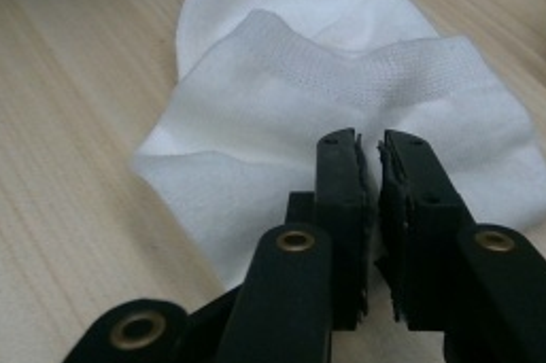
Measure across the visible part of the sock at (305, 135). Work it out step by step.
Physical size ≈ 7.8 cm
Opposite edges: (137, 169), (510, 94)
Apparent size = sqrt((510 - 137)^2 + (169 - 94)^2) = 380 px
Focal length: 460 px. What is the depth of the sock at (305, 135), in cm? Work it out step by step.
Depth = focal length * physical size / apparent size = 460 * 7.8 / 380 = 9.4 cm
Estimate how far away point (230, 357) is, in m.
0.05
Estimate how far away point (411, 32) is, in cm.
12.2
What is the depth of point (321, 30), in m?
0.12
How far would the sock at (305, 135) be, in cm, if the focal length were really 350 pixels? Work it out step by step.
Depth = focal length * physical size / apparent size = 350 * 7.8 / 380 = 7.2 cm
